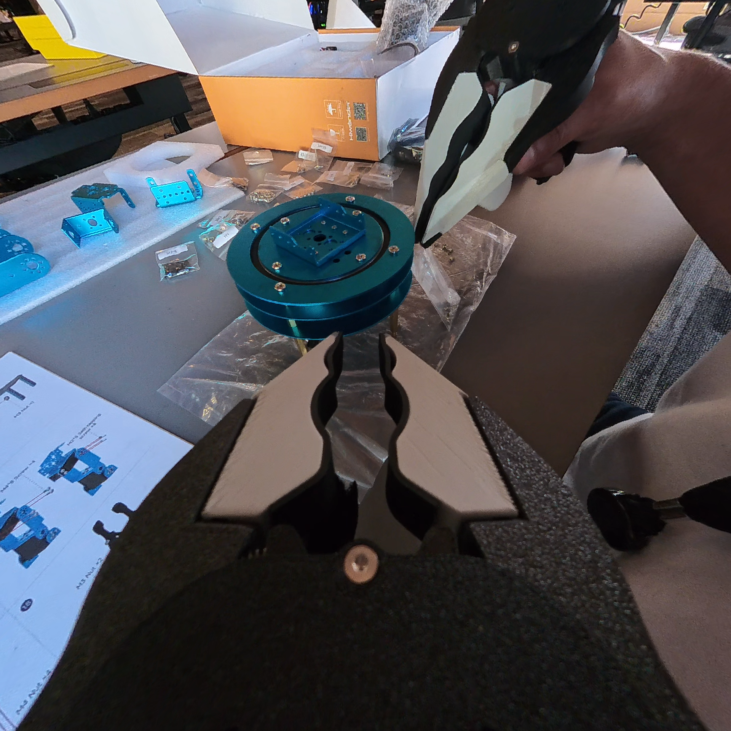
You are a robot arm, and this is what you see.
(1) Between point (x=118, y=468) and point (x=186, y=148), what's closest to the camera?
Solution: Point (x=118, y=468).
(2) Which one is closer to the lens, point (x=10, y=353) or point (x=386, y=86), in this image?
Solution: Point (x=10, y=353).
(3) Does the camera see point (x=216, y=271) at a greater distance than point (x=334, y=618)?
Solution: Yes.
(4) How much distance separates the camera from point (x=79, y=382) (centimeters)?
Solution: ~23.8 cm.
(5) Roughly how far is point (x=216, y=271) from point (x=79, y=382) in the actual scene (centimeters)?
Solution: ~14.8 cm.
(6) What distance is there between point (x=186, y=148) and point (x=386, y=86) (centimeters)?
Solution: ~31.4 cm.
